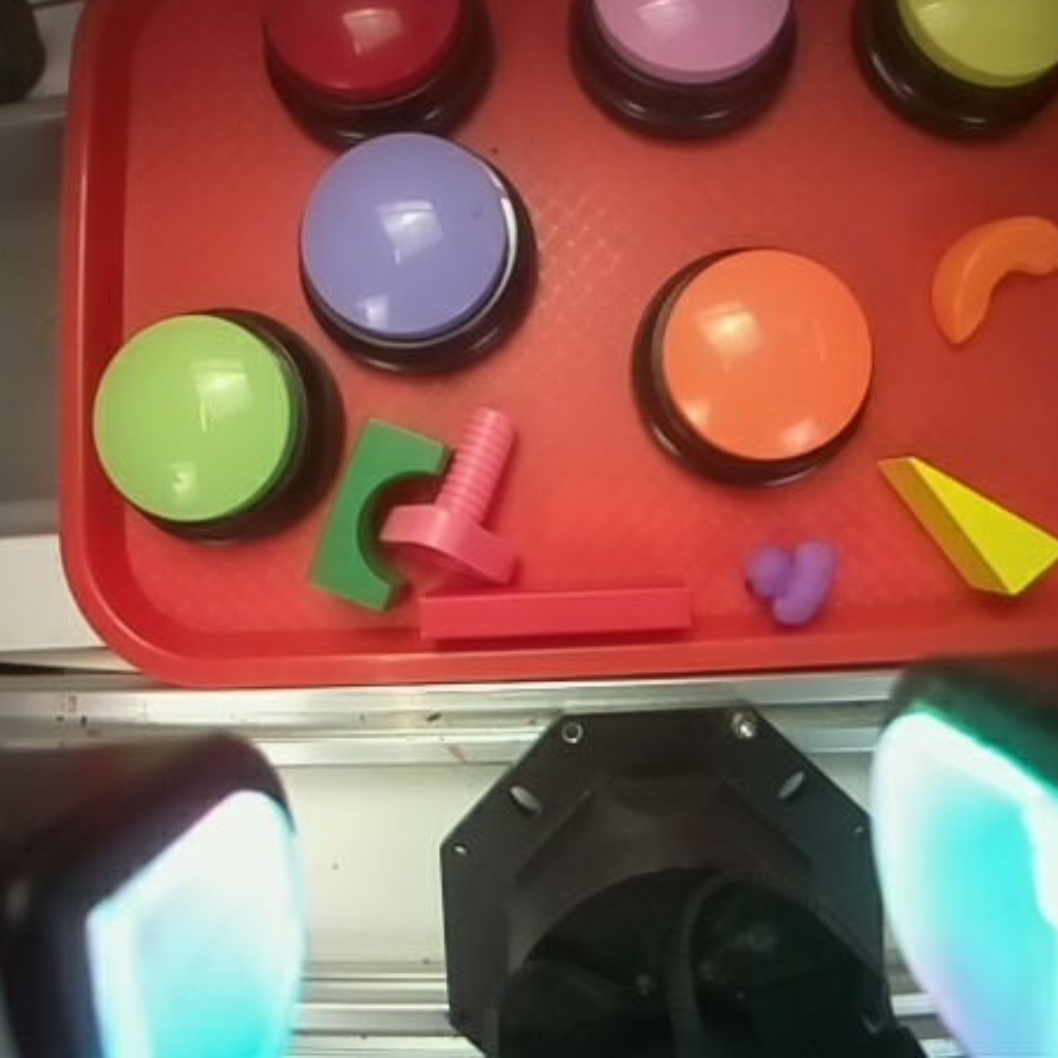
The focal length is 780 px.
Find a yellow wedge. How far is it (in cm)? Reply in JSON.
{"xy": [976, 523], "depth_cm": 27.8}
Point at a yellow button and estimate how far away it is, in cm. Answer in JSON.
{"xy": [990, 8], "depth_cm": 27.2}
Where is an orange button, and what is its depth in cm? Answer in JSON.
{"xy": [765, 363], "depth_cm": 27.1}
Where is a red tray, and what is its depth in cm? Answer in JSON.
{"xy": [584, 309], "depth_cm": 30.3}
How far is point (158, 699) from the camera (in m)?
0.31
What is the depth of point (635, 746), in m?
0.29
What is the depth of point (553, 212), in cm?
30.5
